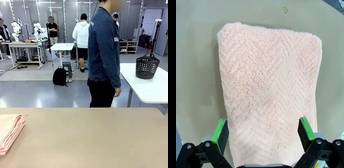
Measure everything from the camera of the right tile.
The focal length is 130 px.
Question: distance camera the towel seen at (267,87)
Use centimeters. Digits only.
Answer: 17.7

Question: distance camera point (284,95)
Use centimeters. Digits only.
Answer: 19.1

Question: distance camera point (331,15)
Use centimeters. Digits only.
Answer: 39.3

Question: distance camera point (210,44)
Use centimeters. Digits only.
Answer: 18.3

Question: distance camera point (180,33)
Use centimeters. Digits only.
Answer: 15.5

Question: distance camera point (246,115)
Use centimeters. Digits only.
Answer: 16.6

